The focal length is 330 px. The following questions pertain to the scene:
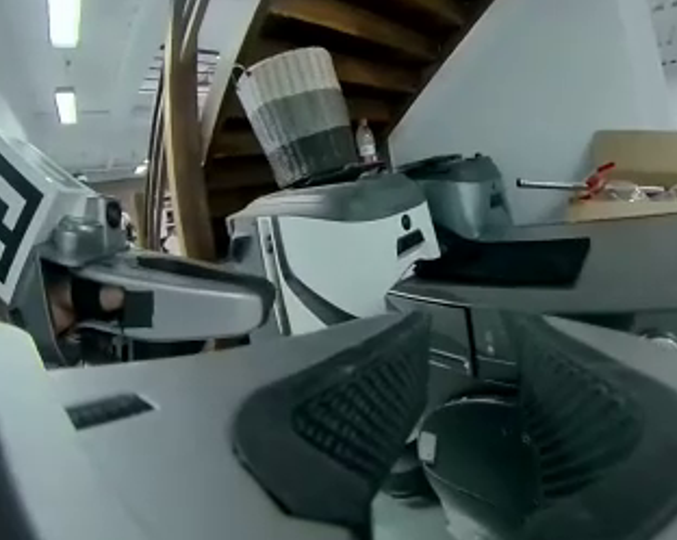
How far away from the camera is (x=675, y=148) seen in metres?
0.913

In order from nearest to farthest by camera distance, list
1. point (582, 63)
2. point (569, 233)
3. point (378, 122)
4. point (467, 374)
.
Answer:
point (467, 374), point (569, 233), point (582, 63), point (378, 122)

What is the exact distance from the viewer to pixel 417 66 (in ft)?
6.030

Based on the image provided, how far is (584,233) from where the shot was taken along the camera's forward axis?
64.1 centimetres

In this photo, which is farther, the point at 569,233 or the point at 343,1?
the point at 343,1

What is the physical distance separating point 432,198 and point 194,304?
1465mm

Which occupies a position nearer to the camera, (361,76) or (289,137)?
(289,137)

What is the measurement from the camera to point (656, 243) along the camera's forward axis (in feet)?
1.441

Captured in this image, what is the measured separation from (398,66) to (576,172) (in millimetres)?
1302

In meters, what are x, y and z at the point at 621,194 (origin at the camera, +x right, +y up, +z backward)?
(0.985, 0.211, -0.857)

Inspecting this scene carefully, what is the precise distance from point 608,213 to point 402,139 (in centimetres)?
163.8

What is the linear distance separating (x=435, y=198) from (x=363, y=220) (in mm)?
682

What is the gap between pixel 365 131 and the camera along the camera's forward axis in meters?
1.201

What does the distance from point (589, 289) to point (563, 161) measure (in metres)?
1.463

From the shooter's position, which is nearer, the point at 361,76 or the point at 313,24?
the point at 313,24

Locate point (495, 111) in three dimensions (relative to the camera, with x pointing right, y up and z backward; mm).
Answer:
(881, 910, -1613)

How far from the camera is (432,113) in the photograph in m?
1.931

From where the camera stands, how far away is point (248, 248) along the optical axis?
122.6cm

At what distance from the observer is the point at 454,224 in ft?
4.862

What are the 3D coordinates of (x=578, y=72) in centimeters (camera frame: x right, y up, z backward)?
(121.9, 101.1, -118.7)

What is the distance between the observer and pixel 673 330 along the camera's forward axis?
0.935 ft

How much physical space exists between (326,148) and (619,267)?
3.137 feet

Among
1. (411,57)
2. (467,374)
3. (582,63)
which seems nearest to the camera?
(467,374)
